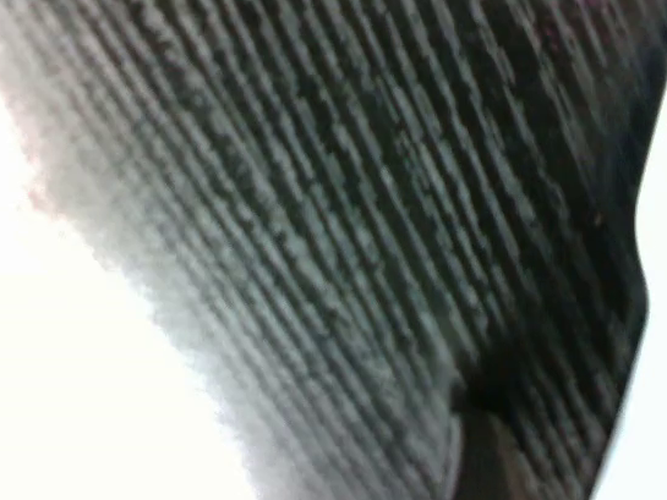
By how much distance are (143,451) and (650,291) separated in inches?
3.37

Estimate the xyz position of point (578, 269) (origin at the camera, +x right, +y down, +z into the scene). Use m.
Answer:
(0.037, 0.003, 0.111)

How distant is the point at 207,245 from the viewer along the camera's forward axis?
114 mm

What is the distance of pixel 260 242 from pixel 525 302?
42 millimetres

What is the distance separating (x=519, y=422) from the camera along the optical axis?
120 millimetres

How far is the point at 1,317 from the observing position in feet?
0.394

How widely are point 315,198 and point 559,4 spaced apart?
4.3cm

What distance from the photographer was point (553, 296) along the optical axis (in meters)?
0.113

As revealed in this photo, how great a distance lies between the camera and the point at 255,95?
107mm

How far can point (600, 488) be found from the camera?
0.122 m

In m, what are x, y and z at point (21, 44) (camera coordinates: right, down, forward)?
(-0.044, -0.029, 0.107)

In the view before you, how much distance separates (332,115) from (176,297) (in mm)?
38

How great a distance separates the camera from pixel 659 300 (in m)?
0.112

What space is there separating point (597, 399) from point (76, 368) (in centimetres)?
8.4

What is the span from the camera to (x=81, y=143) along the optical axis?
0.111 meters

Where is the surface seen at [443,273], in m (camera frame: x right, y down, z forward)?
(0.017, 0.004, 0.113)

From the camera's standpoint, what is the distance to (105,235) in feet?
0.377

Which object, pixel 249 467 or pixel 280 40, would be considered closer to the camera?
pixel 280 40

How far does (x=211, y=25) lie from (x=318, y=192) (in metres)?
0.028
